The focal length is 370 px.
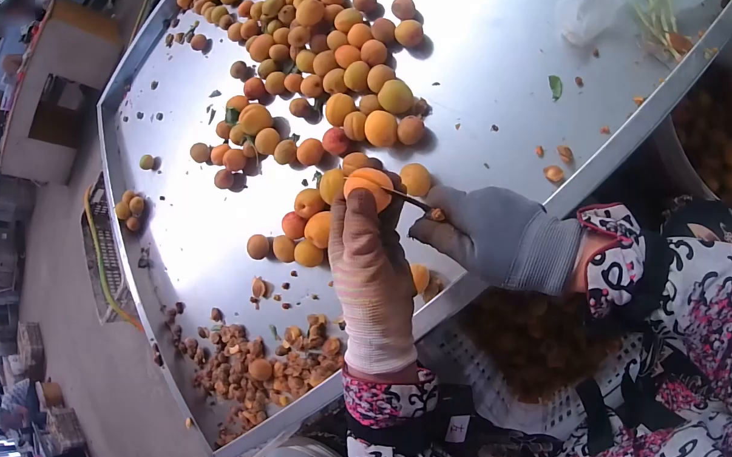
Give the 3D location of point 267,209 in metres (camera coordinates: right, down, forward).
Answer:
(-0.153, -0.028, 0.564)

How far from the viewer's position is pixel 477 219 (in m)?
0.252

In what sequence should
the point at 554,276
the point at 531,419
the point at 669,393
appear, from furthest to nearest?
1. the point at 531,419
2. the point at 669,393
3. the point at 554,276

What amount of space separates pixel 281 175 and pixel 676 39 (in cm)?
58.3

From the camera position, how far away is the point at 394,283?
11.41 inches

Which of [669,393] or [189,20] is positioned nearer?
[669,393]

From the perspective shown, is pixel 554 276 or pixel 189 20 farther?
pixel 189 20

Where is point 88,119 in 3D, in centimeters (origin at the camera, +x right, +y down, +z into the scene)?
(-221.7, -78.7, 222.5)

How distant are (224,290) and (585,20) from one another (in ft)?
2.184

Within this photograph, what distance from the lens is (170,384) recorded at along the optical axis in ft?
1.976

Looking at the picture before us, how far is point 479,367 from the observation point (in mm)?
636

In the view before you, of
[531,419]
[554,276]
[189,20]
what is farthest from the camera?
[189,20]

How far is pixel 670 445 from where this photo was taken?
0.615ft

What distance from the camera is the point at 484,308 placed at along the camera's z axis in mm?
701

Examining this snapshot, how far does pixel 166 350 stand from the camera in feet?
2.149

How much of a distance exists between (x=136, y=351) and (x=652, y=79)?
79.74 inches

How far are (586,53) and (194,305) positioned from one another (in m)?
0.740

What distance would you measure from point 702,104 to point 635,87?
0.254 metres

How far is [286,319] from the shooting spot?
1.733 feet

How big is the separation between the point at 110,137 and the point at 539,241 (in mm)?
1118

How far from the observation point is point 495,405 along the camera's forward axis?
57.6 centimetres

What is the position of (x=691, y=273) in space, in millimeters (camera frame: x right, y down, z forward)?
(223, 37, 184)

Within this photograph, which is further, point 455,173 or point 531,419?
point 531,419
